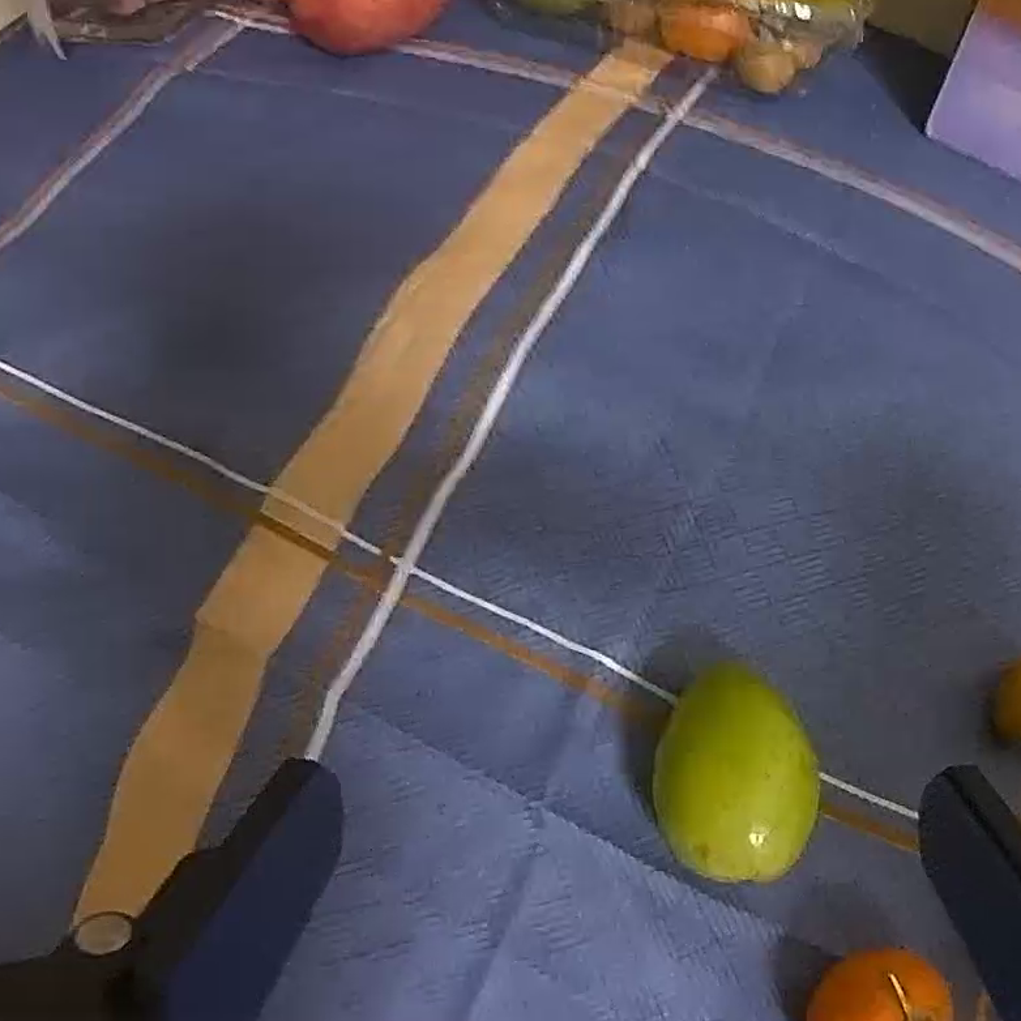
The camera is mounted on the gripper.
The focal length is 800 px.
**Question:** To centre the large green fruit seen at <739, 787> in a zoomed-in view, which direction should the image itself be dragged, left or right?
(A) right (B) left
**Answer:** B

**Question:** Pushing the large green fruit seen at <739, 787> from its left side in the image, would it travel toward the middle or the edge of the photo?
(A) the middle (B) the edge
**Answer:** B

